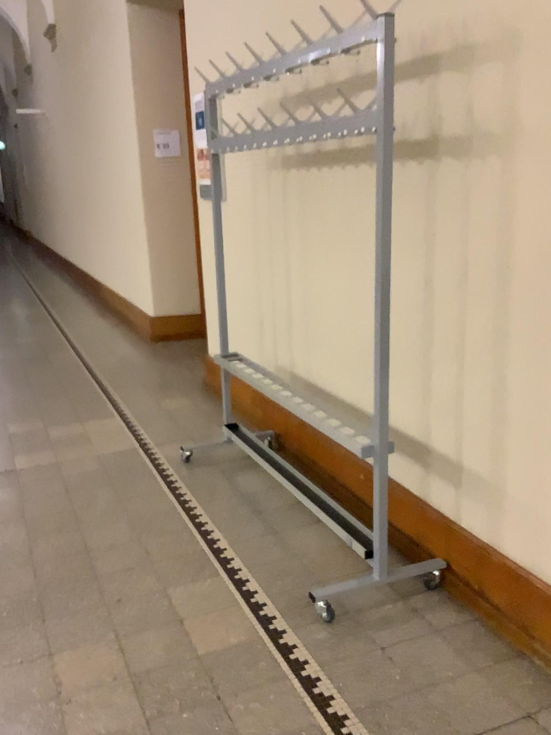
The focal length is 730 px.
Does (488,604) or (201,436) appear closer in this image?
(488,604)

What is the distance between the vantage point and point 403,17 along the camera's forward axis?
236cm

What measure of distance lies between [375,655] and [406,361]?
0.99 meters

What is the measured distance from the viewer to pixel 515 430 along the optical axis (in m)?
2.10

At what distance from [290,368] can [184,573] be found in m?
1.30

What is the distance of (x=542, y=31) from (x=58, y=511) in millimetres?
2497

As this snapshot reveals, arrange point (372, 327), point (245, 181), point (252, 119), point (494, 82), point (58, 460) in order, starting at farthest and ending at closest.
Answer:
point (245, 181)
point (58, 460)
point (252, 119)
point (372, 327)
point (494, 82)

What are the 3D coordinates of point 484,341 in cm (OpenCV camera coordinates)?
(62, -8, 217)

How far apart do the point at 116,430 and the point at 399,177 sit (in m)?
2.26

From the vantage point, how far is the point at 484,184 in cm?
208

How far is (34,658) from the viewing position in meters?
2.14

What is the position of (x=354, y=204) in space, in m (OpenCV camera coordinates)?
(0.31, -0.63, 2.83)

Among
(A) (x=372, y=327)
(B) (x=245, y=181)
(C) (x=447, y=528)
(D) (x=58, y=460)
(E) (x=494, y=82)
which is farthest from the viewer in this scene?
(B) (x=245, y=181)

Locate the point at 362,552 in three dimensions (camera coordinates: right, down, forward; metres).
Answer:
(0.30, 0.65, 2.57)

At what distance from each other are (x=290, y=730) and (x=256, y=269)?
2.53 metres

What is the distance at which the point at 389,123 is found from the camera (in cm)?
212

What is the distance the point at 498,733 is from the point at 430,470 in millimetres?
921

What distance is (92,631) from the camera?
7.41ft

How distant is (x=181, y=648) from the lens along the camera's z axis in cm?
217

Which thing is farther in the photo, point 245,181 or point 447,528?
point 245,181

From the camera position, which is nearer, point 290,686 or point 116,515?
point 290,686

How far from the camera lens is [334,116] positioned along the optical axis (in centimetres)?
235

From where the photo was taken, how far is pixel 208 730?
1.85 meters
